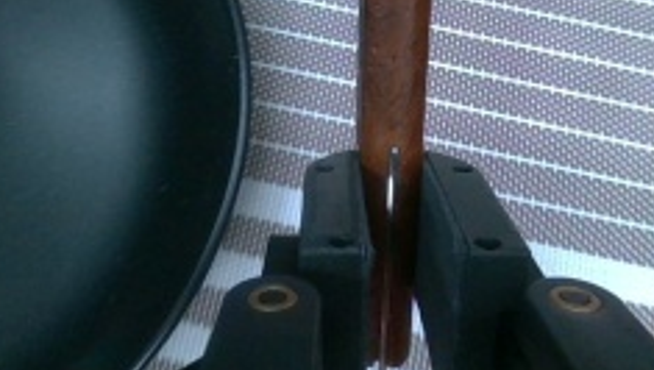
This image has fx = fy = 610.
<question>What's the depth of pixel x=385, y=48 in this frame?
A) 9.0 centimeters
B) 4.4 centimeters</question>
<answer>A</answer>
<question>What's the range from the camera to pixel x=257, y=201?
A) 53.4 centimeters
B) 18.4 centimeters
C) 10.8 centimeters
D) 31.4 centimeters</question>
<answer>B</answer>
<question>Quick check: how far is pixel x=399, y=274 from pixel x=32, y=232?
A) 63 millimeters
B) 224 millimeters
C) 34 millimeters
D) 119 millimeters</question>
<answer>D</answer>
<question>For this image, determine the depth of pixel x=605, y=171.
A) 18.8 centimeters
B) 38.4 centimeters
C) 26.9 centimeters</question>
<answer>A</answer>
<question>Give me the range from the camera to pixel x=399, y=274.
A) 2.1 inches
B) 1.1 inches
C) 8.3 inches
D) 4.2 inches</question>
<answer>D</answer>
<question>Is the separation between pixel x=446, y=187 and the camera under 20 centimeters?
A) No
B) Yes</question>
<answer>B</answer>
